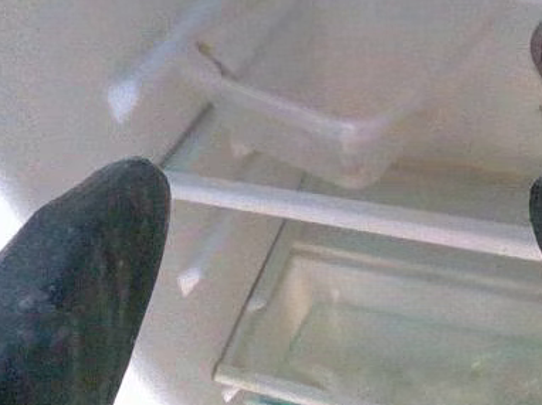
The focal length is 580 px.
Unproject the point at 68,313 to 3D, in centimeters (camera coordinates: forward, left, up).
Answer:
(6.6, 2.2, -1.2)

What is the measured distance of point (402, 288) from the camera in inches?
18.36

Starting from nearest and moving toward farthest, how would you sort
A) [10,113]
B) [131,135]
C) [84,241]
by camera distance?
[84,241] < [10,113] < [131,135]

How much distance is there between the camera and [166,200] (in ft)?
0.344

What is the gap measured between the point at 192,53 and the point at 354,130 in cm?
10.0

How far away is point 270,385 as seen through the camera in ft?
1.290

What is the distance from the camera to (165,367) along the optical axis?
0.333 meters

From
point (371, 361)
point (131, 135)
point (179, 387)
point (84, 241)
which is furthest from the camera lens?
point (371, 361)

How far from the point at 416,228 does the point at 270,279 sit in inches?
9.50

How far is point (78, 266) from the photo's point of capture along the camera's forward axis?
6.9 centimetres

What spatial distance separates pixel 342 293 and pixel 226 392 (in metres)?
0.128

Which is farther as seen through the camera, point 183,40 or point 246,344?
point 246,344

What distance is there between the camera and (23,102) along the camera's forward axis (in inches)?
7.86

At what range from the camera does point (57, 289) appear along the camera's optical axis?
0.065 metres

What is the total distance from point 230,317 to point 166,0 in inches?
8.89

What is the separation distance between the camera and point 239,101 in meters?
0.268

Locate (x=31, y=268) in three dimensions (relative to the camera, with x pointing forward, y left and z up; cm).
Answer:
(6.7, 2.7, -0.7)

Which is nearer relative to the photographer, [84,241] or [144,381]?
[84,241]

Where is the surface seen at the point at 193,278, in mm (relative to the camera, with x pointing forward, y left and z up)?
(343, 44, -44)

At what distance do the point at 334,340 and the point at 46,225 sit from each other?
40.4cm

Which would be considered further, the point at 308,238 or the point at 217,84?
the point at 308,238

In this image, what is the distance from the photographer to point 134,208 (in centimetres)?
8.8

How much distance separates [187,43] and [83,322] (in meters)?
0.231
